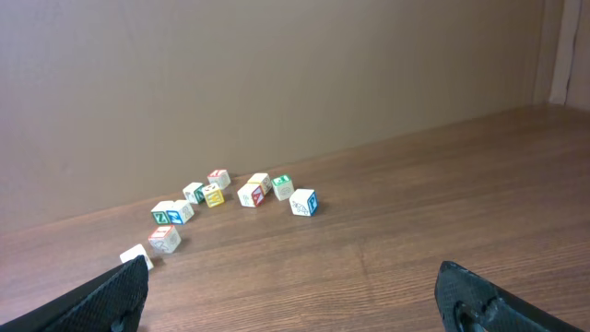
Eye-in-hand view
Prompt: What is the depth gap between the gripper fingertips and the plain engraved cube located at x=304, y=198, along the approach direction only?
Response: 31.3 centimetres.

Prompt: is the plain engraved cube located at x=304, y=198 left of the jaws
Response: no

